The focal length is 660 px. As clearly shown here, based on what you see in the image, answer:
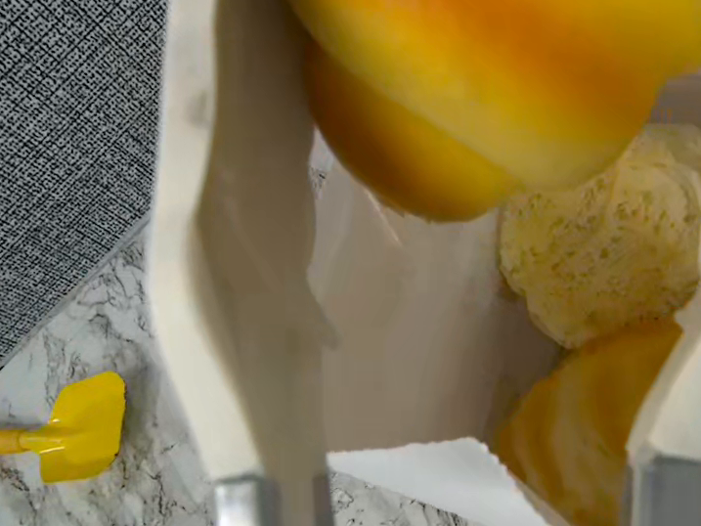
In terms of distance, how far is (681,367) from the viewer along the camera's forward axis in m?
0.064

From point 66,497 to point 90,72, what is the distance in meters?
0.303

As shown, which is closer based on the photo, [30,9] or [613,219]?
[613,219]

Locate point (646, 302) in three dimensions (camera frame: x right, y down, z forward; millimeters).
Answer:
(99, 12, 205)

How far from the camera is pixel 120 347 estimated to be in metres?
0.548

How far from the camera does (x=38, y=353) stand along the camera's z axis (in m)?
0.586

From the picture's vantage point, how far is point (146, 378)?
523 mm

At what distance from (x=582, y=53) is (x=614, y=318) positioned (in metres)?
0.150

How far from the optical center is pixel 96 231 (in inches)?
25.73

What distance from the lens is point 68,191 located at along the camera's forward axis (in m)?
0.623

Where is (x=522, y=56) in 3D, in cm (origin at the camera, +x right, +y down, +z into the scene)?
(2.1, -2.3, 7.7)

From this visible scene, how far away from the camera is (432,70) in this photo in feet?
0.260

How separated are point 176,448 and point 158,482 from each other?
24mm

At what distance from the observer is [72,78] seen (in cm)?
57.4

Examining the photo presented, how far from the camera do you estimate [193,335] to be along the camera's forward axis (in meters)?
0.069

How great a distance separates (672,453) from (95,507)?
1.651 feet

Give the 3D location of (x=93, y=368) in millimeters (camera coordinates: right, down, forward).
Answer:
(-190, 79, 552)
